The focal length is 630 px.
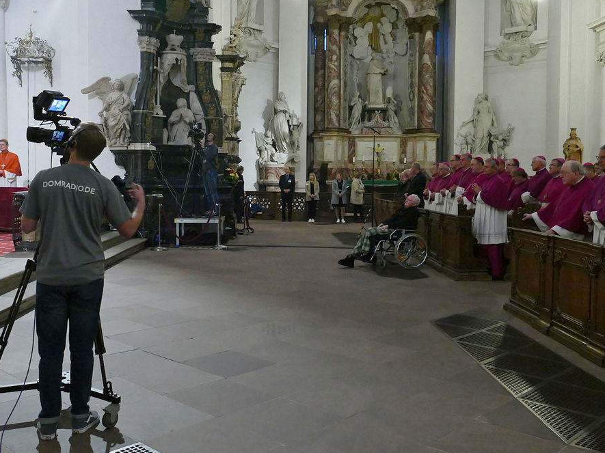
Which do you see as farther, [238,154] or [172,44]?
[238,154]

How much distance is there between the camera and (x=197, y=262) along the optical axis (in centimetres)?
1061

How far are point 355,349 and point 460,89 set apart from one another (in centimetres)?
1927

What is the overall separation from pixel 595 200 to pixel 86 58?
1072 cm

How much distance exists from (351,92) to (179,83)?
1175 centimetres

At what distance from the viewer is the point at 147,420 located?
385 centimetres

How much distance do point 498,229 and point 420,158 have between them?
1423 centimetres

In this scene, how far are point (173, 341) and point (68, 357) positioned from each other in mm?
947

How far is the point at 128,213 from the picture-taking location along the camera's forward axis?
3509 mm

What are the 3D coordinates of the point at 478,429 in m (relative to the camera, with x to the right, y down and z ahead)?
(1.05, 1.21, 3.88)

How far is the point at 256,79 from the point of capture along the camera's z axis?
2240cm

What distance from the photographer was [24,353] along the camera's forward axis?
515cm

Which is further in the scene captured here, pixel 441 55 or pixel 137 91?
pixel 441 55

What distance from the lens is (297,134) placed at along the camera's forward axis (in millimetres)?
22371

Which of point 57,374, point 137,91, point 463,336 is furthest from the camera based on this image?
point 137,91

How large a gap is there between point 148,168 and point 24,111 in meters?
5.29

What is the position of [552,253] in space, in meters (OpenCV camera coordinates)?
(2.44, 0.26, 6.31)

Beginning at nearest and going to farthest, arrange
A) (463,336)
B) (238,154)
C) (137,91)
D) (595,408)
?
(595,408) < (463,336) < (137,91) < (238,154)

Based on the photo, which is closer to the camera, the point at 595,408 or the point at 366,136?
the point at 595,408

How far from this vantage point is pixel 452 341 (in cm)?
595

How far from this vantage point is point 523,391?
4605 millimetres

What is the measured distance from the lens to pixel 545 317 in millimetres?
6373

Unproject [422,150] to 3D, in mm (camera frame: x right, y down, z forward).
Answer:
(4401, -2793, 23284)
